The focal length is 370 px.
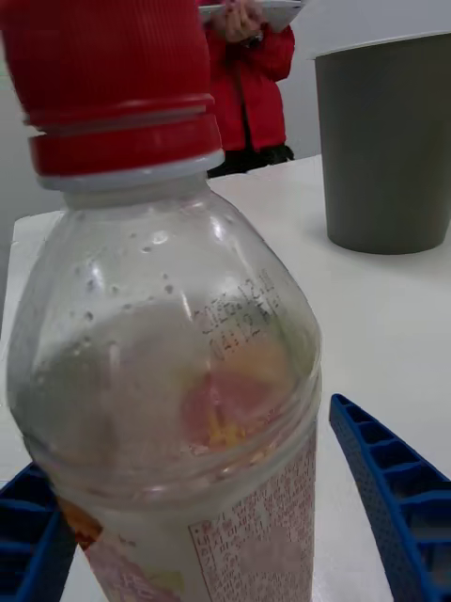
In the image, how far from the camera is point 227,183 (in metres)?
0.942

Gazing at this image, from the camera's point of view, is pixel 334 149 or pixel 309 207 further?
pixel 309 207

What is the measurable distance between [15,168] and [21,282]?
34.56 inches

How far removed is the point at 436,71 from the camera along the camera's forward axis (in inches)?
13.61

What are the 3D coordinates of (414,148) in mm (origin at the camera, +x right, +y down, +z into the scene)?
(206, -166, 389)

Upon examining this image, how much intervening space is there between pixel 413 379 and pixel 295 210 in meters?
0.467

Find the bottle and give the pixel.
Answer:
(178, 377)

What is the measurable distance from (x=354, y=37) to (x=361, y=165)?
1.271 meters

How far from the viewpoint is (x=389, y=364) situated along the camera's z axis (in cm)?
28.7

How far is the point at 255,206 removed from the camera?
72.7cm

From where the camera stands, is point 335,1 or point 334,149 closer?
point 334,149

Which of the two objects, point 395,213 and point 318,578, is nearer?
point 318,578

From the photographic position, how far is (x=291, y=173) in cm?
95.0

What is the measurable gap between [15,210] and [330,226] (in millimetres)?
1126

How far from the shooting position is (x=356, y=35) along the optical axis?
133.4 centimetres

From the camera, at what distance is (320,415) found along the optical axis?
246 mm

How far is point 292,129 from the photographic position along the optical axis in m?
1.454

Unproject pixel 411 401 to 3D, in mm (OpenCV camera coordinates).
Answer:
(130, 67, 251)
